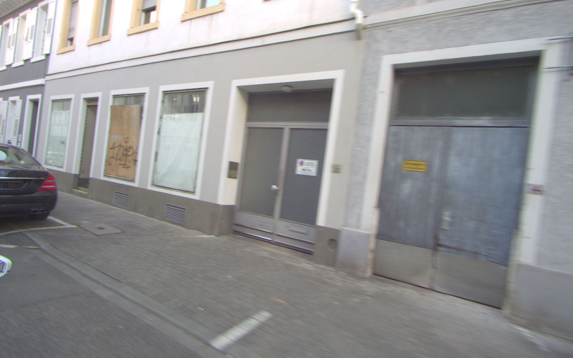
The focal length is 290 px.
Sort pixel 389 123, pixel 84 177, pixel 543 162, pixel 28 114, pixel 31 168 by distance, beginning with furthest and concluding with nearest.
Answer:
pixel 28 114 > pixel 84 177 > pixel 31 168 > pixel 389 123 > pixel 543 162

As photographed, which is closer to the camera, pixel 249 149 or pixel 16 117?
pixel 249 149

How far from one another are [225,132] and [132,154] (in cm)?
355

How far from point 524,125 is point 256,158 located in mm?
4845

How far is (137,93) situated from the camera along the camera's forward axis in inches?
328

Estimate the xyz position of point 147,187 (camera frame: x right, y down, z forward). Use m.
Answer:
(-3.72, 0.01, 7.84)

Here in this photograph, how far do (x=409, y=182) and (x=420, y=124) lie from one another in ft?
2.89

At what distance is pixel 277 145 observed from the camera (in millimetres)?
6307

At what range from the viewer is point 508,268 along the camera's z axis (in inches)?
156

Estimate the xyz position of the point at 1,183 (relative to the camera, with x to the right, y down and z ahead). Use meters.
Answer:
(-4.79, -0.05, 4.93)

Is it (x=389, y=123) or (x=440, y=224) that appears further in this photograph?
(x=389, y=123)

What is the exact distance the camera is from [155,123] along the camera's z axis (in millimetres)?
7806

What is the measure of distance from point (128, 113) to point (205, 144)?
3.29 meters

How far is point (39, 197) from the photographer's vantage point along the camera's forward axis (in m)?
5.34

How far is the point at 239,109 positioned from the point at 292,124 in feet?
4.34

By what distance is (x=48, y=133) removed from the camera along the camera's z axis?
11.4 m

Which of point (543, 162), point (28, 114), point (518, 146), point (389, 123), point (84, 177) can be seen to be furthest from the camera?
point (28, 114)

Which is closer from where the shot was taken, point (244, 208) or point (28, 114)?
point (244, 208)

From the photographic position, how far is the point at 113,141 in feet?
29.3

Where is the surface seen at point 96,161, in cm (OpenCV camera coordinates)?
(-606, -76, 931)

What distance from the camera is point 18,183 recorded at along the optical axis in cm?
512

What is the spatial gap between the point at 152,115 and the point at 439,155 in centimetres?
699

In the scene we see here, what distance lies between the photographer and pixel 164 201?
7.43 metres
